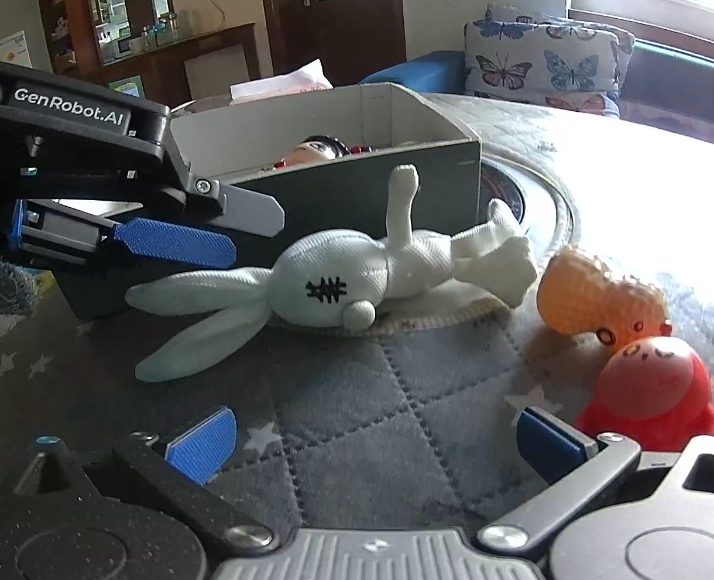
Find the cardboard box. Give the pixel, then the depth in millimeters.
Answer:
(353, 175), 237 millimeters

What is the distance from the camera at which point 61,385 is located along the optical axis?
0.210 meters

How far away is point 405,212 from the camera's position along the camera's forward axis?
204 mm

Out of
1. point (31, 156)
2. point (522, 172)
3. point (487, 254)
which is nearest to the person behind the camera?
point (31, 156)

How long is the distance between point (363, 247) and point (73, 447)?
0.179 m

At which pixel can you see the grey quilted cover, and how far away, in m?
[376, 415], 0.182 m

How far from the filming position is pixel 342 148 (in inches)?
11.80

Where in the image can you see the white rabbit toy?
(353,274)

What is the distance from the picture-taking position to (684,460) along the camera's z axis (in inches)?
2.46

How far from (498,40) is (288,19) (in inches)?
57.18

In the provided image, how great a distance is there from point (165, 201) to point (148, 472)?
97mm

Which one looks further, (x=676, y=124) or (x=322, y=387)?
(x=676, y=124)

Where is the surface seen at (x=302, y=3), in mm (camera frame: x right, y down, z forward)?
(-353, -1747, 2224)

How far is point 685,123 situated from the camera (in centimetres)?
130.1

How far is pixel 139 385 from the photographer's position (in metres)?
0.206

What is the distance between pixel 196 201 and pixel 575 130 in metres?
0.469

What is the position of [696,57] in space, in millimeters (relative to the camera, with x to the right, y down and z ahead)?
(1385, -990, 1189)

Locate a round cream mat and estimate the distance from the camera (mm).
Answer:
(435,312), 230 mm

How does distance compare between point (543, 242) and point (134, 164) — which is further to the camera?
point (543, 242)

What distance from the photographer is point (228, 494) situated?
0.513 ft

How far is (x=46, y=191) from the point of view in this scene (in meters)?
0.118
